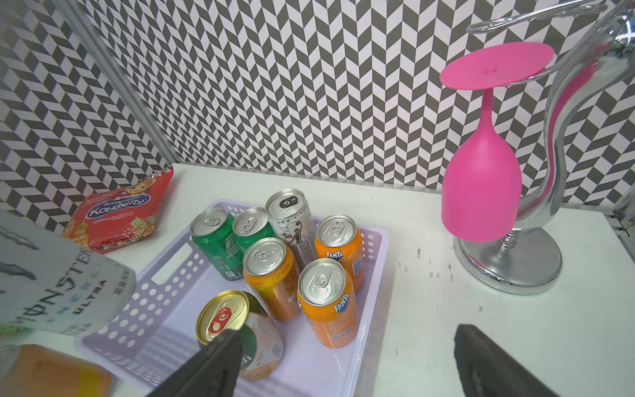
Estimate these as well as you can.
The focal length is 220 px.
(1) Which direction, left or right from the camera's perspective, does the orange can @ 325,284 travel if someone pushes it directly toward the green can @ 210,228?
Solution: left
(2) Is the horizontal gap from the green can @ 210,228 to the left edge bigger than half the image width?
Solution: no
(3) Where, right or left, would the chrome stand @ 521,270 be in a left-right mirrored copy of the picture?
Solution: left
